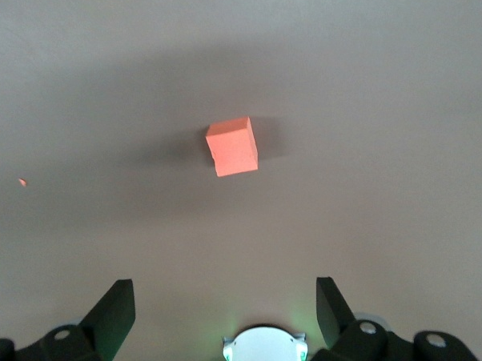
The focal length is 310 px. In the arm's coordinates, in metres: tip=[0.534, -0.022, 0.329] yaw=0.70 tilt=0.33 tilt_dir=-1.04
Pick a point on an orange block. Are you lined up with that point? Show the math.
Orange block: at (230, 140)
Where the gripper would land: (248, 119)
Offset right in the picture ≈ -0.022 m
Offset up in the picture ≈ -0.020 m
Picture right, in the arm's axes = (cos(yaw), sin(yaw)) = (cos(0.70), sin(0.70)) = (0.765, 0.644)
Picture up, in the arm's axes = (-sin(yaw), cos(yaw)) = (-0.644, 0.765)
Move = offset right × picture right + offset up × picture up = -0.022 × (0.765, 0.644) + (-0.020) × (-0.644, 0.765) = (-0.004, -0.029) m
Goal = tip + move = (0.534, -0.022) + (-0.004, -0.029) = (0.530, -0.051) m
Distance to move = √((-0.004)² + (-0.029)²) = 0.029 m
Lined up (within 0.02 m)? 0.029 ≥ 0.02, so no
